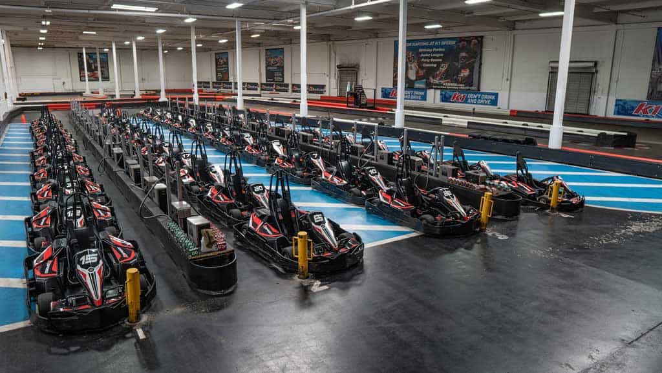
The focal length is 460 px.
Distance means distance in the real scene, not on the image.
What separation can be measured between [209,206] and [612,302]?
6196 millimetres

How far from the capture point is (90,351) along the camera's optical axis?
4.17m

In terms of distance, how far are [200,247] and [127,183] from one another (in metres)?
4.36

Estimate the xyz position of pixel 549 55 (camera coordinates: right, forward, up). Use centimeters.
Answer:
(1000, 2114, 597)

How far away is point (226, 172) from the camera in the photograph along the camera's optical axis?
27.0ft

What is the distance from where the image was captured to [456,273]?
5852 mm

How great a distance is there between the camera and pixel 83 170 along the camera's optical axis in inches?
362

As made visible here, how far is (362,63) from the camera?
1216 inches

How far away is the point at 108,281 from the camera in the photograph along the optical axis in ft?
17.8

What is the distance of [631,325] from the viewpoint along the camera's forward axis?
463cm

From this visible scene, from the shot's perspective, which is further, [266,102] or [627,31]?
[266,102]

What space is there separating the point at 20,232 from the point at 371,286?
5737 mm

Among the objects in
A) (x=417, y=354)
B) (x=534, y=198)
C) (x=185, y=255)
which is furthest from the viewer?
(x=534, y=198)

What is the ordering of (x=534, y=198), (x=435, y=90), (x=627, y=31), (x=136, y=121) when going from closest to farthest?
(x=534, y=198)
(x=136, y=121)
(x=627, y=31)
(x=435, y=90)

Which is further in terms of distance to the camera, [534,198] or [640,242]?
[534,198]

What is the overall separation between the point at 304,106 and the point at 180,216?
564 inches

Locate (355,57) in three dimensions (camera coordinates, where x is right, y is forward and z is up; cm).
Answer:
(169, 3134, 876)

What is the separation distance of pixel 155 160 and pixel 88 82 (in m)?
38.4

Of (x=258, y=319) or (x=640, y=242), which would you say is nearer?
(x=258, y=319)

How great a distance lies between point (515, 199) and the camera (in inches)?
319

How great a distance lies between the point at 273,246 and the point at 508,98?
2037 cm

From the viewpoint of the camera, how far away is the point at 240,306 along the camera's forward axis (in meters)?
5.00

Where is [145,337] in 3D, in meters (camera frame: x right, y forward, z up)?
(-1.76, 4.39, -1.43)
